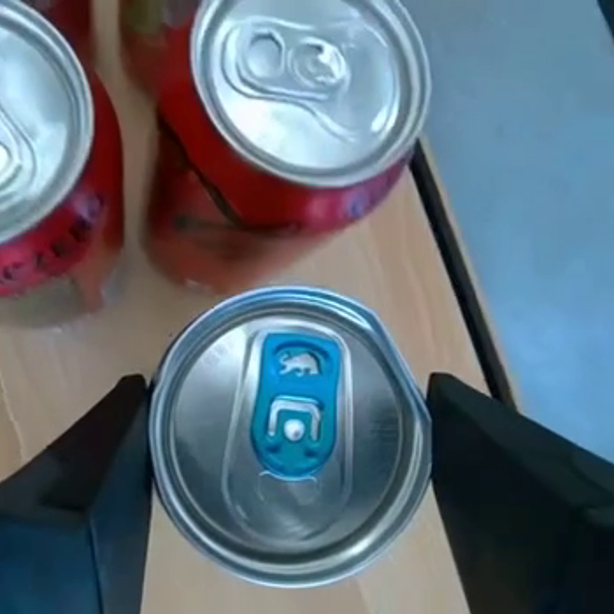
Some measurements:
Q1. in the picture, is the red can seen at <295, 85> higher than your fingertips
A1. yes

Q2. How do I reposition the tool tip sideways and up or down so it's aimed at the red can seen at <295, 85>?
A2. right by 0.4 cm; up by 5.9 cm

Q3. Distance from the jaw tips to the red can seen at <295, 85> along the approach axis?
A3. approx. 3.6 cm

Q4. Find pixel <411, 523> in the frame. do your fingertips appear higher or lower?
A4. higher

